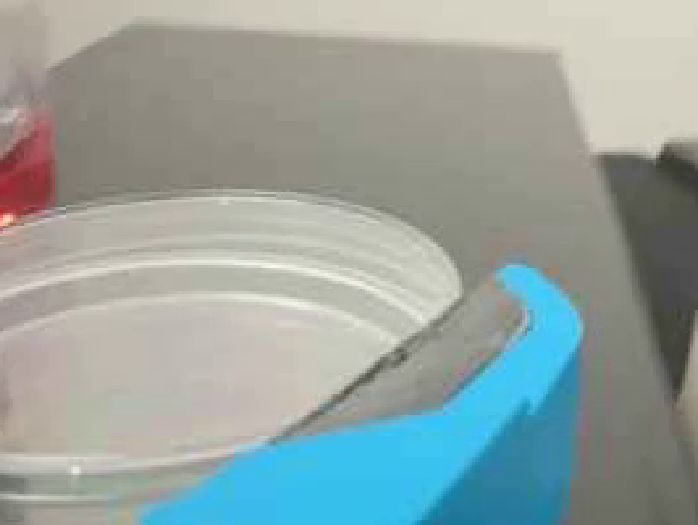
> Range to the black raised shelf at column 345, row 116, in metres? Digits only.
0.496
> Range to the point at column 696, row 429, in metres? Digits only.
0.433
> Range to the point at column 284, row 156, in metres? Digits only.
0.437
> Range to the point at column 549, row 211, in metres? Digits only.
0.384
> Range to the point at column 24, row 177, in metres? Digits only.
0.328
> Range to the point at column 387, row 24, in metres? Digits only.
1.013
